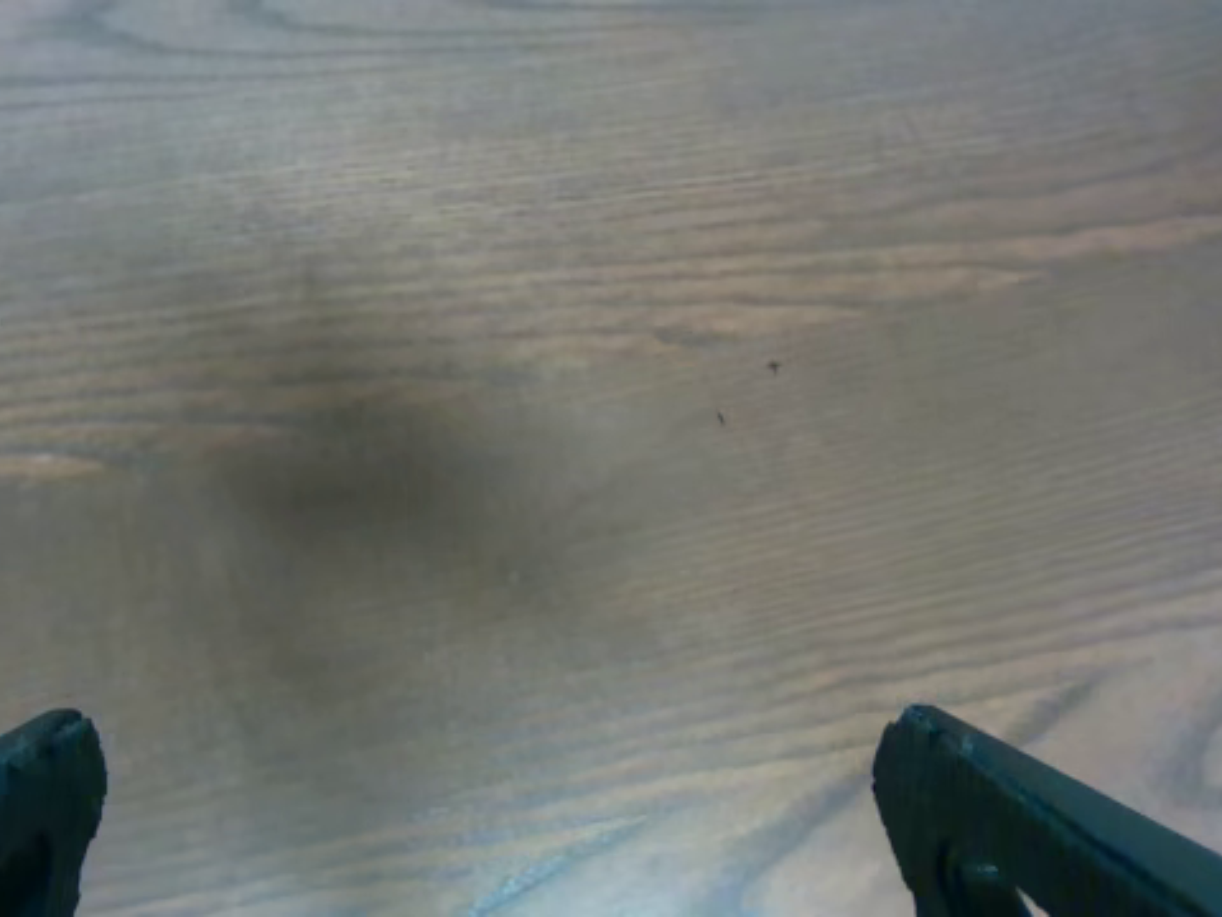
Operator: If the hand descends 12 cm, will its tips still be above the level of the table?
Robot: Yep.
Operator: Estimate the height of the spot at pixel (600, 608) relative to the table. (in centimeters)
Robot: 0.0 cm.
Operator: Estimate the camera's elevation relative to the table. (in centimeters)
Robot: 31.8 cm.
